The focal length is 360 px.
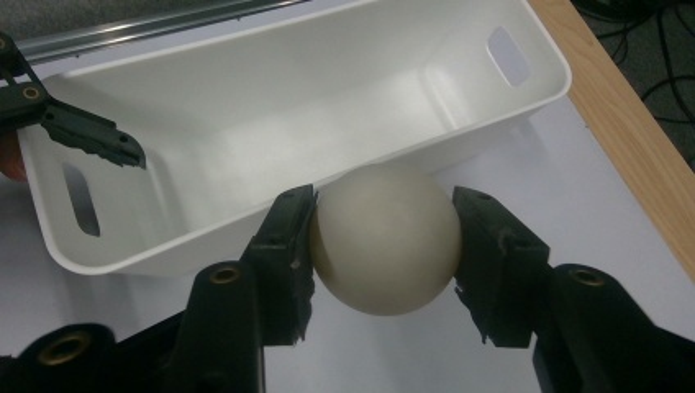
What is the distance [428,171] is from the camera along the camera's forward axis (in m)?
0.261

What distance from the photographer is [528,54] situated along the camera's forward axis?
0.225m

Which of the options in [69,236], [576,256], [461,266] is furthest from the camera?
[576,256]

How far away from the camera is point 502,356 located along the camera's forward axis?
24.9 cm

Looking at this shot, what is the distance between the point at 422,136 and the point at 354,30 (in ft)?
0.337

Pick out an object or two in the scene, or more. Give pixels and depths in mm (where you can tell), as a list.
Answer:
- smooth cream-white ball (386,238)
- white rectangular plastic bin (271,107): 262 mm

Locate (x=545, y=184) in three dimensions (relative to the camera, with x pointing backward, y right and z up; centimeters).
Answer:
(-29.1, 16.3, 1.0)

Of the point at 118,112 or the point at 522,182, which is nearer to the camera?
the point at 118,112

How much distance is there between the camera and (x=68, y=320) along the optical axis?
0.728 feet

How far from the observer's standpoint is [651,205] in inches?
12.32

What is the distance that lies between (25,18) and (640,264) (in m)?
1.497

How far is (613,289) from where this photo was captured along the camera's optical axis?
0.063 meters

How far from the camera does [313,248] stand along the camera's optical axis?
90 millimetres

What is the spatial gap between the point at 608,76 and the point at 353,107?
0.270m

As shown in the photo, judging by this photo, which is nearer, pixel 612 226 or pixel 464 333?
pixel 464 333

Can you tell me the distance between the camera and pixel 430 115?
29.4cm

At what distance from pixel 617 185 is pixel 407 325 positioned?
21.8 cm

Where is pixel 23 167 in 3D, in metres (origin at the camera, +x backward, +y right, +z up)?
(-0.159, -0.146, 0.013)
